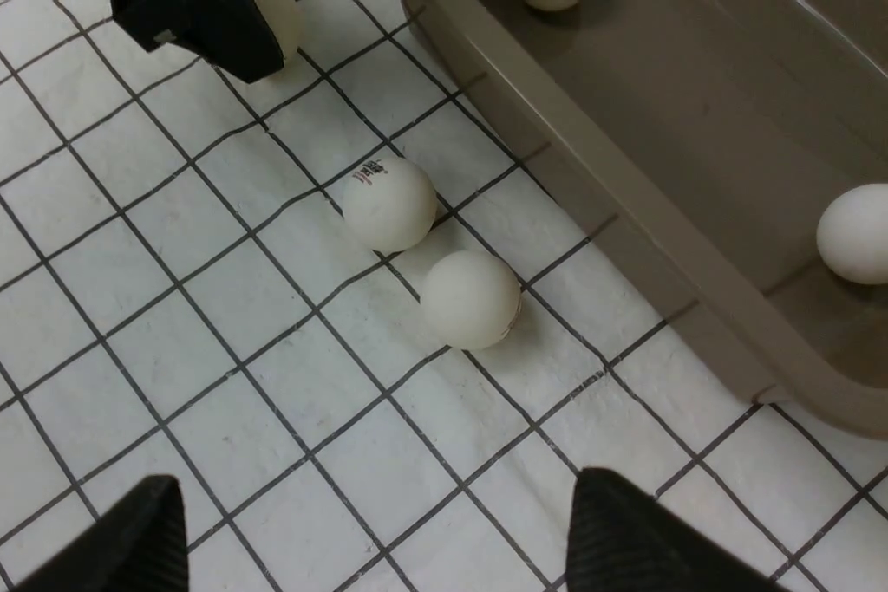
**teleop here, will the plain ball at x=469, y=289 fit between the pads at 1 inch open?
Options: No | Yes**
No

**Need depth of the plain ball at x=469, y=289 from the camera.
Options: 3.0 inches | 6.0 inches | 11.9 inches | 1.5 inches**
11.9 inches

